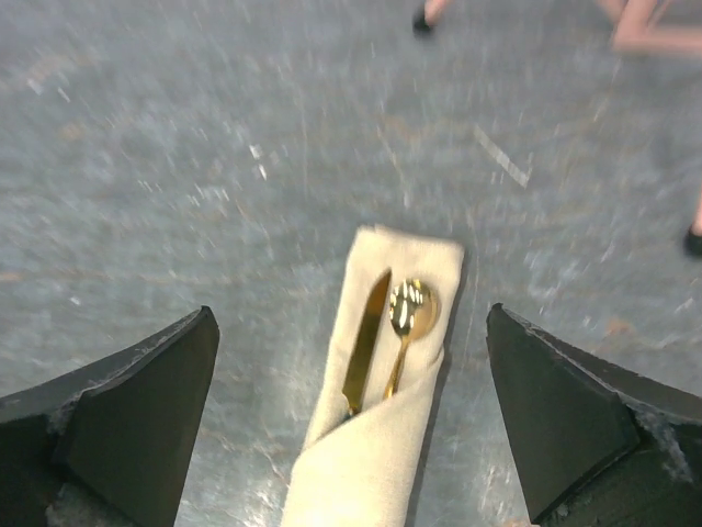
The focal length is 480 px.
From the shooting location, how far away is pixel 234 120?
48.5 cm

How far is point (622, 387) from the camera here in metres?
0.09

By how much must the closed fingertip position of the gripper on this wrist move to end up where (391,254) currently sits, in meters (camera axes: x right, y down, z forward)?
(0.032, -0.025, 0.226)

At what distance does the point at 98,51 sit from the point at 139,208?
0.751 feet

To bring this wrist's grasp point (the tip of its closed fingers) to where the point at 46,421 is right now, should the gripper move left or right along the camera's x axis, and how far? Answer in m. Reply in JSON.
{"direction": "left", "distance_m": 0.044}

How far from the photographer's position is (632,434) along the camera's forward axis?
0.07 m

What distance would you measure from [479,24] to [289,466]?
17.09 inches

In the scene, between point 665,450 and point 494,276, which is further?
point 494,276

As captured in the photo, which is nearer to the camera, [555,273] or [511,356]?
[511,356]

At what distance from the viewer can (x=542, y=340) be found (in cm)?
11.1

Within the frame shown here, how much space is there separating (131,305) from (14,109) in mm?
316

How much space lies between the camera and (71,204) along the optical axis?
0.50 metres

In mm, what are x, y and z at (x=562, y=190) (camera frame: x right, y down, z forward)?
(175, -60, 389)

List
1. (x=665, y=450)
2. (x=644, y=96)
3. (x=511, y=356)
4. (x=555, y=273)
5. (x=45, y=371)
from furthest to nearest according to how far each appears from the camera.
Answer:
(x=45, y=371) → (x=644, y=96) → (x=555, y=273) → (x=511, y=356) → (x=665, y=450)

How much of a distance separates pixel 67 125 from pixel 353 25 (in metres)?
0.34

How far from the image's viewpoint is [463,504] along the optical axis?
337 millimetres

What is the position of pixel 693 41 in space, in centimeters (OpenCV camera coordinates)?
(21.0, -13.6, 28.6)

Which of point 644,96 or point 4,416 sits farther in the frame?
point 644,96

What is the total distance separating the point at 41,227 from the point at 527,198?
48.5 cm

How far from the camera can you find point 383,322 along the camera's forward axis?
1.220 feet

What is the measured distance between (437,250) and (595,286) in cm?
12.4

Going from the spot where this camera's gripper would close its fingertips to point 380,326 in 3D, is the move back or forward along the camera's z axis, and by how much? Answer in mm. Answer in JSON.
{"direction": "forward", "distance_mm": 221}

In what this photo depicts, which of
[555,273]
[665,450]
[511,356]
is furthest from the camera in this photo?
[555,273]

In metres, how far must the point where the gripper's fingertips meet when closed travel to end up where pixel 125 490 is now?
0.08

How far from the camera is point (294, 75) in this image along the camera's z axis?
485 mm

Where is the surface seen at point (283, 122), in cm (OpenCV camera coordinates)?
(-6.7, -14.0, 47.1)

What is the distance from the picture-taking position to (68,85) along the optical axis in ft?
1.82
